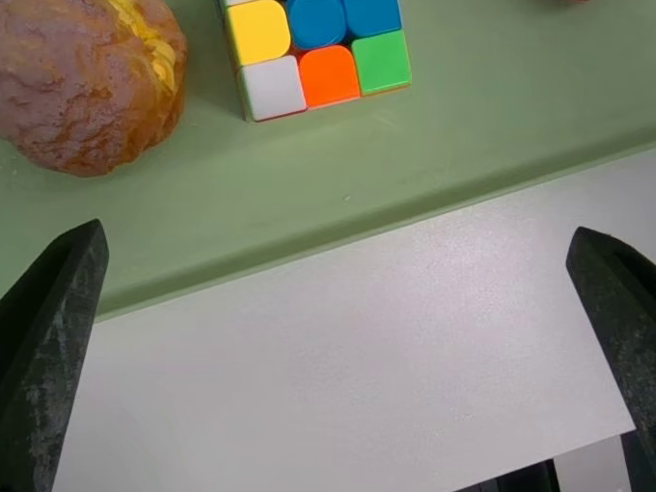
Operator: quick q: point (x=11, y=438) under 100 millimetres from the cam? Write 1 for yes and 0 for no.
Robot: 1
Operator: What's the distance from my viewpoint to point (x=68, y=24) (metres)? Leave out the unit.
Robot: 0.188
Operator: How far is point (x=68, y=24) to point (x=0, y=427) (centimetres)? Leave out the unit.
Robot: 15.2
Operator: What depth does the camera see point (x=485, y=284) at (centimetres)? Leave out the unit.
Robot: 29.3
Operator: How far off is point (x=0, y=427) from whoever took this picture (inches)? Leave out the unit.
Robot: 2.8
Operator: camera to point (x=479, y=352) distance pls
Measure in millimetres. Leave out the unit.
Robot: 299
